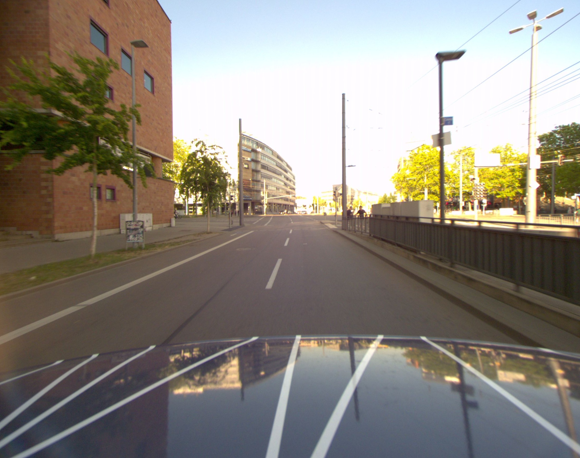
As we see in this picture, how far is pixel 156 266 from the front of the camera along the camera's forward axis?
8.22 m

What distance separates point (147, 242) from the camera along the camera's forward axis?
1358cm

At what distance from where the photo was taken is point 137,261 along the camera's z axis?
8892 mm

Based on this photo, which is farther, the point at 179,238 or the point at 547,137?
the point at 547,137

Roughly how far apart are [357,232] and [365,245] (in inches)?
100

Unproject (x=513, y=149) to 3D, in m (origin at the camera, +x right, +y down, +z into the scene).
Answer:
(62.23, -21.98, 63.83)

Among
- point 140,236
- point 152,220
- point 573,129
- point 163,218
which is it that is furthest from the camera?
point 573,129

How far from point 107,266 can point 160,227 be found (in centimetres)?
1526

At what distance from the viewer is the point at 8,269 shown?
7.67m

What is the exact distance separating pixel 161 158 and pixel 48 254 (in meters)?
14.3

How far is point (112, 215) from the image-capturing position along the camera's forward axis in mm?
16385

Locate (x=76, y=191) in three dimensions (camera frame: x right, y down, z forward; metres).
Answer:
(-11.67, -2.09, 13.69)

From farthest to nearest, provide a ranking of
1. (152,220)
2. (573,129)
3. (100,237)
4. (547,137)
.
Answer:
(547,137) → (573,129) → (152,220) → (100,237)

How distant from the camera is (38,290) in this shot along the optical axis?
19.4 feet

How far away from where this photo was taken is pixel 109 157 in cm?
856

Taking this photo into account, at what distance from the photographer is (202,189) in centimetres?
1787

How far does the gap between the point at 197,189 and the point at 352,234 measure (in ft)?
37.7

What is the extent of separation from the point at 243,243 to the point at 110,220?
977 cm

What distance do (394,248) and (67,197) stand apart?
53.0ft

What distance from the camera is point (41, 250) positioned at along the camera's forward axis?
1085 centimetres

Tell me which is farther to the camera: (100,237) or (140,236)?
(100,237)

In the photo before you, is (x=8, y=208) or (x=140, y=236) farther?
(x=8, y=208)

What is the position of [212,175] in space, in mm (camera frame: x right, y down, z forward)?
(-5563, -3923, 17686)
